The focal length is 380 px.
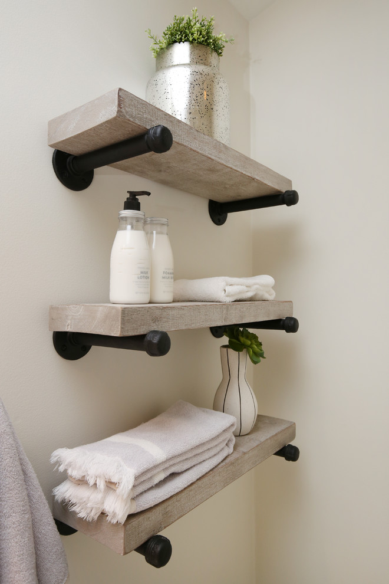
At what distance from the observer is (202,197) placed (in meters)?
0.99

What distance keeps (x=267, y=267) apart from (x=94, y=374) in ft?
2.20

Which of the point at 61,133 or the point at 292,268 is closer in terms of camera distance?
the point at 61,133

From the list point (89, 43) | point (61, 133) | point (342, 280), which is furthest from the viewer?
point (342, 280)

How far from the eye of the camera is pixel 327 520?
1.01 metres

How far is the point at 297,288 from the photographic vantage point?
110 cm

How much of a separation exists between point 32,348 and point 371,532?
928 millimetres

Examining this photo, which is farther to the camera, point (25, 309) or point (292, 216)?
point (292, 216)

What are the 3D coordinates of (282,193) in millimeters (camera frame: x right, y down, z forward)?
(220, -246, 949)

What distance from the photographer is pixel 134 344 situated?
53cm

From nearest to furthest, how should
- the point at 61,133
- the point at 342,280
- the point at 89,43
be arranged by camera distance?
the point at 61,133
the point at 89,43
the point at 342,280

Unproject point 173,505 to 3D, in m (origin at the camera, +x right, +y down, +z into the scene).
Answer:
(-0.03, 0.32, 0.57)

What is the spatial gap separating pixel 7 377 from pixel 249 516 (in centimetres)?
92

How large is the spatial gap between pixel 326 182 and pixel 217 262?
37cm

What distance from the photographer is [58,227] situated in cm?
65

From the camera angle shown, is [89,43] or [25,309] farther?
[89,43]

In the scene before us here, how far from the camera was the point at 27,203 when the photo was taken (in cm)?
60

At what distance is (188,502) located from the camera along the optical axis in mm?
594

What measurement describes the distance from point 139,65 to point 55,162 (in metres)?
0.34

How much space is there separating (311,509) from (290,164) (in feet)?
3.22

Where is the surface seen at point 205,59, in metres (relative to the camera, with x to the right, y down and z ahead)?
(0.02, -0.47, 0.76)

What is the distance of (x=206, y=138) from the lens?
67cm

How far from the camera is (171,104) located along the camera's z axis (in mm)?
723
